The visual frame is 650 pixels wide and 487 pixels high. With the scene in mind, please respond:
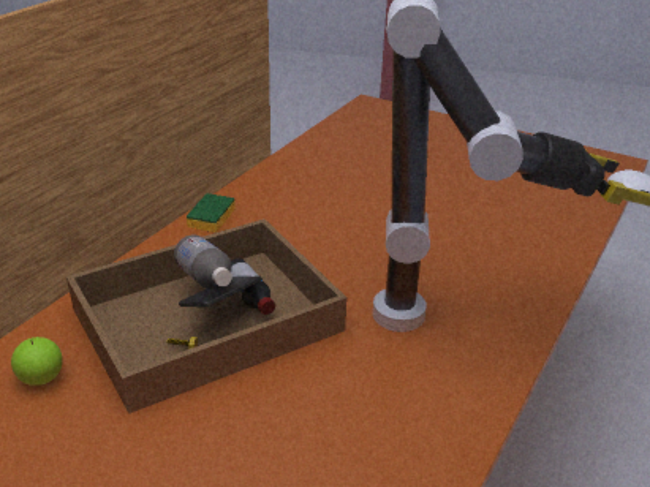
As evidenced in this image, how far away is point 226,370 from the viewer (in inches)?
46.22

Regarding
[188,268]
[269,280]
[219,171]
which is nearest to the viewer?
[188,268]

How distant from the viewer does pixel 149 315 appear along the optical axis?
4.273 ft

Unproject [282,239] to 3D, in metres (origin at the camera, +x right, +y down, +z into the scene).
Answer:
(-0.082, -0.007, 1.394)

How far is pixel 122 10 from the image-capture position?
1735mm

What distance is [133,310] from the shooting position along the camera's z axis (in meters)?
1.312

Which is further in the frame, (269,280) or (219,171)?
(219,171)

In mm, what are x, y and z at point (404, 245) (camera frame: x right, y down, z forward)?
(129, 4, 1195)

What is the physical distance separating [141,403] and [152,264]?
1.055 ft

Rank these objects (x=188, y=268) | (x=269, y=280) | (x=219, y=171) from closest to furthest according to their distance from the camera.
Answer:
(x=188, y=268), (x=269, y=280), (x=219, y=171)

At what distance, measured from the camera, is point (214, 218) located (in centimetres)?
153.7

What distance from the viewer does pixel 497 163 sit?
1.020m

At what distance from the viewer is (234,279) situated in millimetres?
1304

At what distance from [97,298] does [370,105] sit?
1.121 m

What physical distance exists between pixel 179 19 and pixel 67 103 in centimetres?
42.5

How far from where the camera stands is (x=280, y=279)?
1.408 meters

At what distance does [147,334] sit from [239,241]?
11.01 inches

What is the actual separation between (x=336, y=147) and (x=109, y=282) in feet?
2.606

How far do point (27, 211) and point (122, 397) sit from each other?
72.6cm

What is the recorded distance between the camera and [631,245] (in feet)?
8.897

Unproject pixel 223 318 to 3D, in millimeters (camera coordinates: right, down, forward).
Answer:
(-183, 136, 1301)

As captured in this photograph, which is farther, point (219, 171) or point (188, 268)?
point (219, 171)
